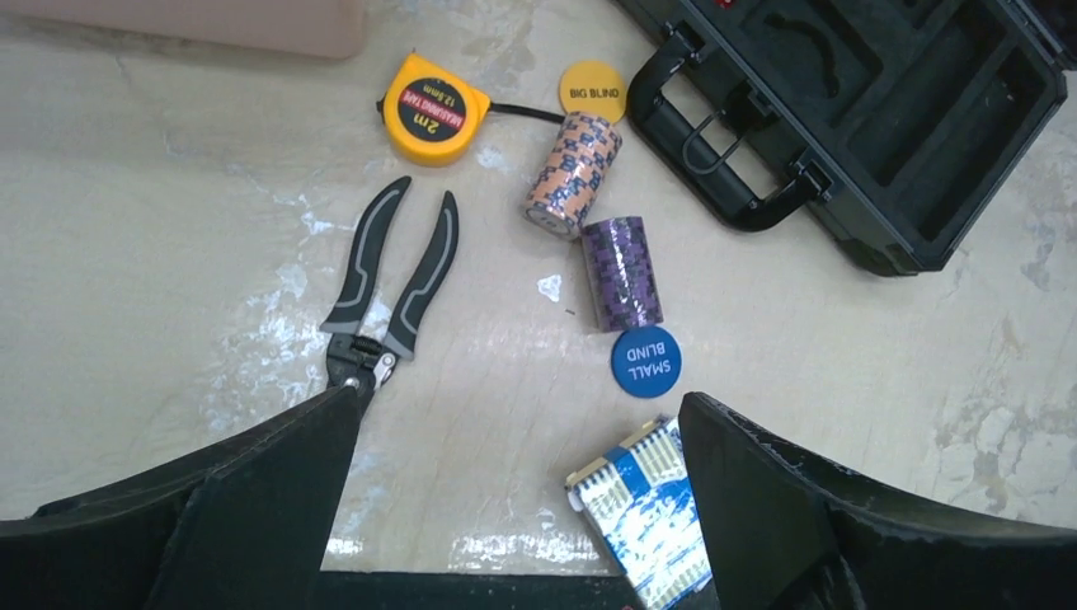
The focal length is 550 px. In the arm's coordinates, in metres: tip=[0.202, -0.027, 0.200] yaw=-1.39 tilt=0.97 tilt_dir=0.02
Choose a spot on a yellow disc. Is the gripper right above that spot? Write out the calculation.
Yellow disc: pixel (592, 83)
Where the gripper would land: (458, 382)
Gap right in the picture ~ 0.085 m
Gap up in the picture ~ 0.202 m
Picture right, in the arm's axes = (cos(yaw), sin(yaw)) = (cos(-1.39), sin(-1.39)) = (0.180, -0.984)
Picture up, in the arm's axes = (-sin(yaw), cos(yaw)) = (0.984, 0.180)
Move = gap right * picture right + gap up * picture up = 0.085 * (0.180, -0.984) + 0.202 * (0.984, 0.180) = (0.214, -0.047) m
Goal = tip + move = (0.202, -0.027) + (0.214, -0.047) = (0.416, -0.074) m
Length of the move = sqrt(0.214**2 + (-0.047)**2) = 0.219 m
Lined up (within 0.02 m)? 0.219 >= 0.02, so no
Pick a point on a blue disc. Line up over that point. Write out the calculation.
Blue disc: pixel (644, 359)
Where the gripper would land: (458, 382)
Gap right in the picture ~ 0.121 m
Gap up in the picture ~ 0.016 m
Picture right, in the arm's axes = (cos(yaw), sin(yaw)) = (cos(-1.39), sin(-1.39)) = (0.180, -0.984)
Picture up, in the arm's axes = (-sin(yaw), cos(yaw)) = (0.984, 0.180)
Move = gap right * picture right + gap up * picture up = 0.121 * (0.180, -0.984) + 0.016 * (0.984, 0.180) = (0.038, -0.116) m
Goal = tip + move = (0.202, -0.027) + (0.038, -0.116) = (0.240, -0.143) m
Length of the move = sqrt(0.038**2 + (-0.116)**2) = 0.122 m
Lined up before the move (within 0.02 m)? 0.122 >= 0.02, so no
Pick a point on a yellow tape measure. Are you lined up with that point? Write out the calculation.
Yellow tape measure: pixel (436, 108)
Where the gripper would land: (458, 382)
Gap right in the picture ~ -0.020 m
Gap up in the picture ~ 0.163 m
Picture right, in the arm's axes = (cos(yaw), sin(yaw)) = (cos(-1.39), sin(-1.39)) = (0.180, -0.984)
Picture up, in the arm's axes = (-sin(yaw), cos(yaw)) = (0.984, 0.180)
Move = gap right * picture right + gap up * picture up = -0.020 * (0.180, -0.984) + 0.163 * (0.984, 0.180) = (0.157, 0.049) m
Goal = tip + move = (0.202, -0.027) + (0.157, 0.049) = (0.359, 0.022) m
Length of the move = sqrt(0.157**2 + 0.049**2) = 0.164 m
Lined up (within 0.02 m)? 0.164 >= 0.02, so no
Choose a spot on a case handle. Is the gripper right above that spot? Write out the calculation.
Case handle: pixel (675, 140)
Where the gripper would land: (458, 382)
Gap right in the picture ~ 0.137 m
Gap up in the picture ~ 0.161 m
Picture right, in the arm's axes = (cos(yaw), sin(yaw)) = (cos(-1.39), sin(-1.39)) = (0.180, -0.984)
Picture up, in the arm's axes = (-sin(yaw), cos(yaw)) = (0.984, 0.180)
Move = gap right * picture right + gap up * picture up = 0.137 * (0.180, -0.984) + 0.161 * (0.984, 0.180) = (0.183, -0.106) m
Goal = tip + move = (0.202, -0.027) + (0.183, -0.106) = (0.385, -0.133) m
Length of the move = sqrt(0.183**2 + (-0.106)**2) = 0.211 m
Lined up (within 0.02 m)? 0.211 >= 0.02, so no
